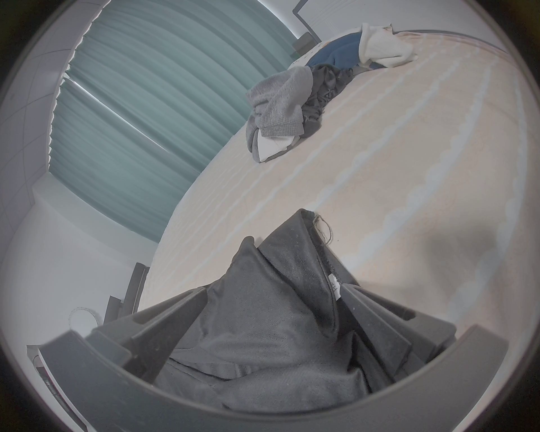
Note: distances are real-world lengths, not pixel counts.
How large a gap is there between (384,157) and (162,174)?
6.440ft

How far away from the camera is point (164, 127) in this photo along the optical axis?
3.711ft

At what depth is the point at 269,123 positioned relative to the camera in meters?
0.236

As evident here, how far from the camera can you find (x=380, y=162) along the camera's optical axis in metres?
0.125

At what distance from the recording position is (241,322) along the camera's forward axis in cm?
11.8

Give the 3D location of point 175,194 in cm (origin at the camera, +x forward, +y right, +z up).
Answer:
(165.4, -119.4, 27.8)

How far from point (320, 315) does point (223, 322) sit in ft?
0.364

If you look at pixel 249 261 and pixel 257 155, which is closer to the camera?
pixel 249 261

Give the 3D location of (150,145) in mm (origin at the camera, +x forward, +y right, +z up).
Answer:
(1197, -1286, 758)

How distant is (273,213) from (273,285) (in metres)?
0.104

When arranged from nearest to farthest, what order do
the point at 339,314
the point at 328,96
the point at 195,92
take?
1. the point at 339,314
2. the point at 328,96
3. the point at 195,92

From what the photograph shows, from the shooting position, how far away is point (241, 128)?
100.7 centimetres

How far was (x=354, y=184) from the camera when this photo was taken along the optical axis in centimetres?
13.8

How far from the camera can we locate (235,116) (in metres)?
1.233

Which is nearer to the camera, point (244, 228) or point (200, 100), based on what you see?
point (244, 228)

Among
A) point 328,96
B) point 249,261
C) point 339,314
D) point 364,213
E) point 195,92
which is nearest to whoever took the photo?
point 339,314

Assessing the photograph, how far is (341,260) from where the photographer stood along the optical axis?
11.4cm

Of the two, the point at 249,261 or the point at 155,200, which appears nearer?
the point at 249,261

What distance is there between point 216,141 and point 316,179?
59.63 inches

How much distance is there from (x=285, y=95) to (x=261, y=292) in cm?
30.7

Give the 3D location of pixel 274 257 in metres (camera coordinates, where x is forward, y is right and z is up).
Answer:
(0.145, 0.005, -0.041)

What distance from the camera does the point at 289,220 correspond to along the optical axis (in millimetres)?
155

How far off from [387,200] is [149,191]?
220.6 cm
